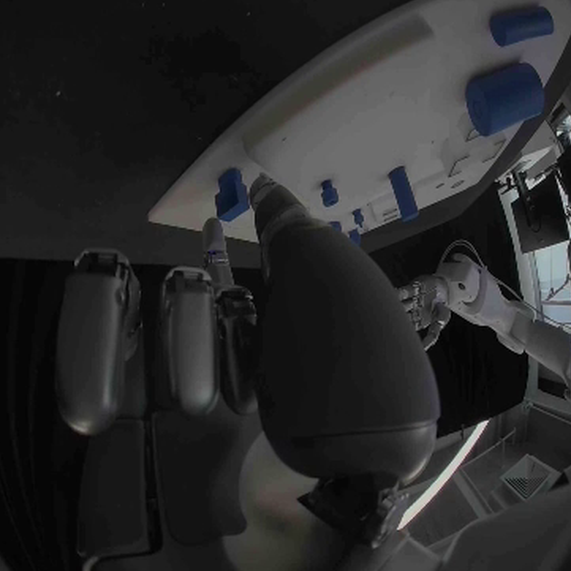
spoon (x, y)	not in view
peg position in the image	228,192
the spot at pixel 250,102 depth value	9.8 centimeters
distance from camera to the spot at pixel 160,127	9.1 centimeters
